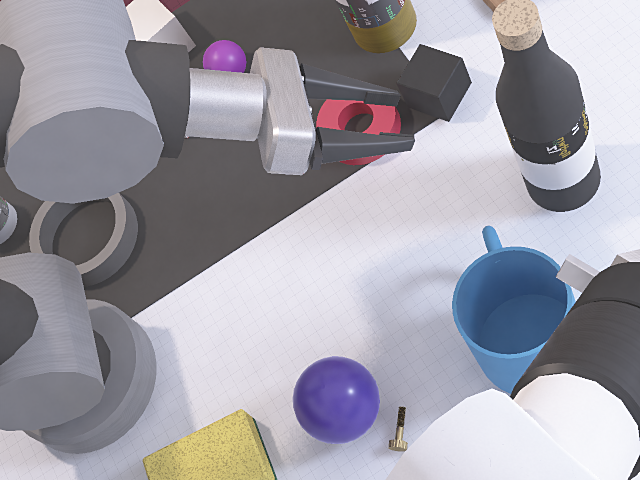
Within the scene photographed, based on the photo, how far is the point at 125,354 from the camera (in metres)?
0.994

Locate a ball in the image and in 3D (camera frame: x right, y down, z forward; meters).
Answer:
[336, 400], at (0.012, 0.118, 0.890)

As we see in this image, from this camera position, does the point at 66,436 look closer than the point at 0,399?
No

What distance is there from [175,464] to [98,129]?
330 millimetres

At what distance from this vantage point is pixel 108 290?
3.505 feet

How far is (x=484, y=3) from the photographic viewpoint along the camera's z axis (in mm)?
1073

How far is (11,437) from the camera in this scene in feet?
3.408

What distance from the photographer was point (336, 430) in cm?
89.6

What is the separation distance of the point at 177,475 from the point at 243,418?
0.223 ft

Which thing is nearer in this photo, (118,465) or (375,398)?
(375,398)

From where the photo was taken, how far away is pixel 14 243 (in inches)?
44.19

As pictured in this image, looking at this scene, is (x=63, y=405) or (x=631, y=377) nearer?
(x=631, y=377)

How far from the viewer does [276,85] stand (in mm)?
796

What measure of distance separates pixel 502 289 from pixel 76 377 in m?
0.329

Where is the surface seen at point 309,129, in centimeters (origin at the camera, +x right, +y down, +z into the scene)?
(-0.7, -7.0, 76.9)

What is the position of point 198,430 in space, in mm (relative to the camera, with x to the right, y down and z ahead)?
(-96, 151, 956)

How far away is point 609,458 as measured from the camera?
1.566ft

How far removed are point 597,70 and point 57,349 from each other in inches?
19.47
